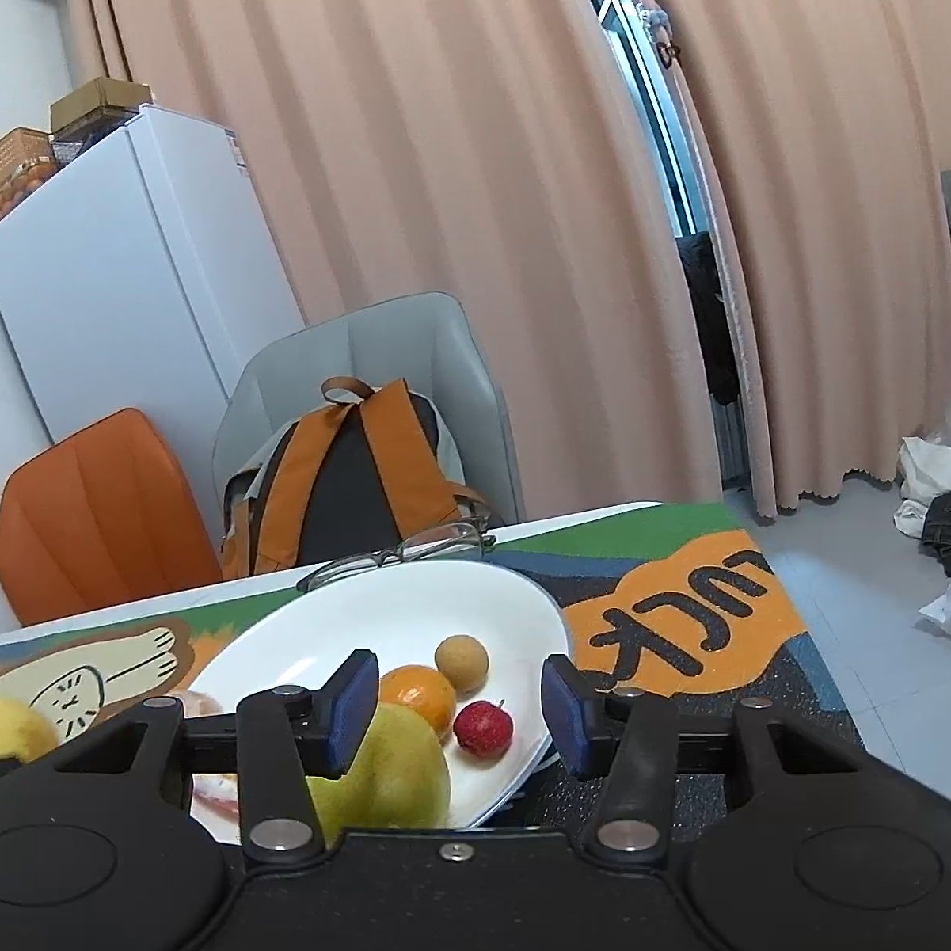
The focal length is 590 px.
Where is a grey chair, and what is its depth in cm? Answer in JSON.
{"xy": [377, 357], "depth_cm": 80.2}
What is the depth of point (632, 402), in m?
1.426
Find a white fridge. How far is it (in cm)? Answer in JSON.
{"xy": [123, 270], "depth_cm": 93.5}
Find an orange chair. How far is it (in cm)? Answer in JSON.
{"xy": [100, 515], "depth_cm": 103.1}
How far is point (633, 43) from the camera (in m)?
1.126
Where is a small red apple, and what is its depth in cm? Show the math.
Location: (481, 727)
Endpoints: (459, 711), (508, 749)
Size in pixels = √((508 − 459)² + (749 − 711)²) = 62 px
True size ≈ 2.5 cm
Distance from the camera = focal length × true size / size in pixels = 590 × 2.5 / 62 = 23.8 cm
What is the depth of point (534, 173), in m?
1.201
